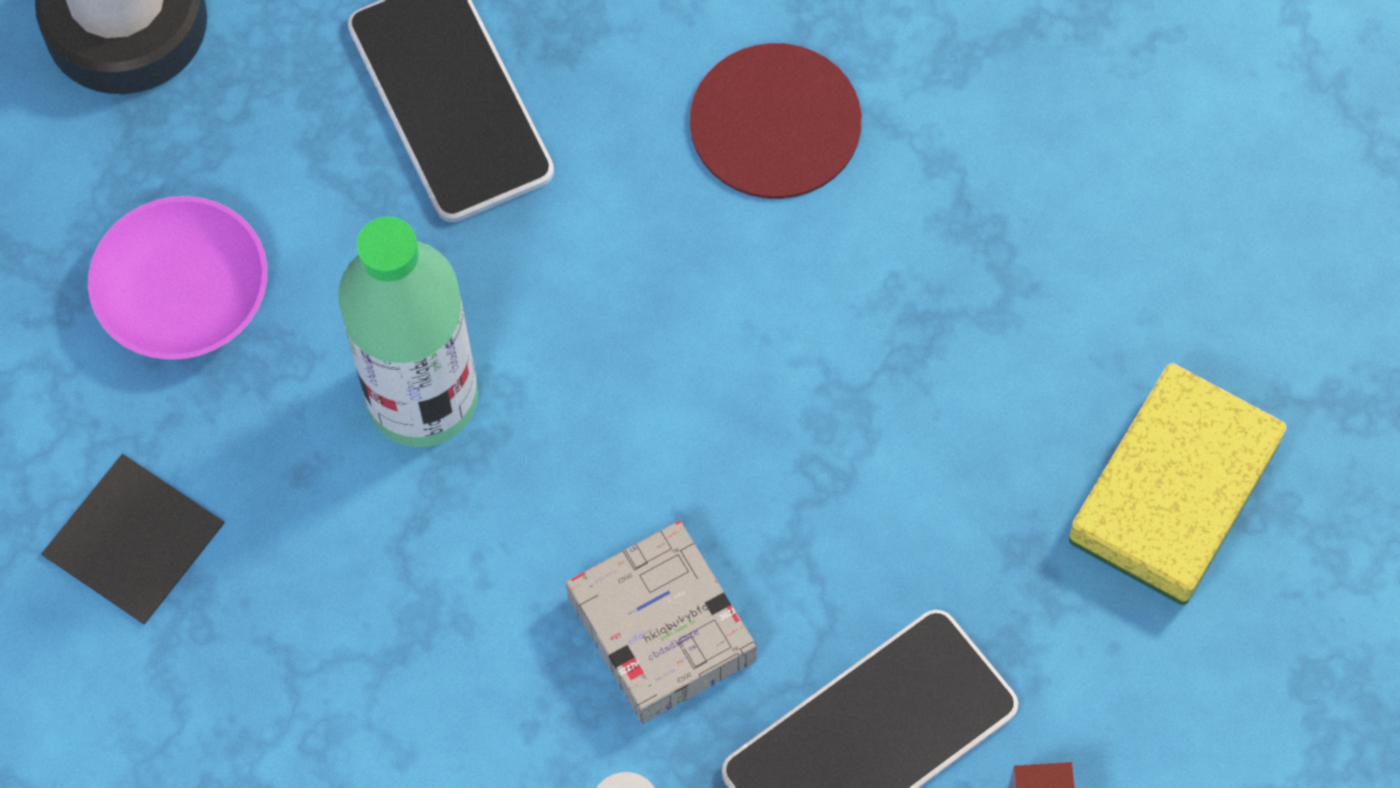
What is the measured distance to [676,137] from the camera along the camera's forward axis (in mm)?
1903

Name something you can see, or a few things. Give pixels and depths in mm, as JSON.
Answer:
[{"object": "phone", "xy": [884, 717], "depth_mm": 1759}, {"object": "sponge", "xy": [1176, 484], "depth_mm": 1787}]

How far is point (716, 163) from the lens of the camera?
189.2 centimetres

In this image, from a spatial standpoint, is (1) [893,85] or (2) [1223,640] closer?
(2) [1223,640]

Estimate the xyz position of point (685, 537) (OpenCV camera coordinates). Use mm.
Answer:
(-8, 77, 1780)

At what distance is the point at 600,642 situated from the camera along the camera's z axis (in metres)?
1.759

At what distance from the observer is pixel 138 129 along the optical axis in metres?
1.910

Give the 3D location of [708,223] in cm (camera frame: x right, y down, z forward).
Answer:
(0.5, -9.7, 188.2)

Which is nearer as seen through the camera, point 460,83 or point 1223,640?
point 1223,640

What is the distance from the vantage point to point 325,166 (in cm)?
189.9

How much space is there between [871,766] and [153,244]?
503mm

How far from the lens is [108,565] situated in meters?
1.804

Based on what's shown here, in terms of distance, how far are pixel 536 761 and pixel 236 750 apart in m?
0.160

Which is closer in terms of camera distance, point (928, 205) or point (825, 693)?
point (825, 693)

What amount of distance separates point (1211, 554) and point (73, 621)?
0.613m

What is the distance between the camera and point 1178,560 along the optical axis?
5.809ft

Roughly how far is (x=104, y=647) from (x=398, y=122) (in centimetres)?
34.6

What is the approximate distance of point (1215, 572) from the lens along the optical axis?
1.797 m
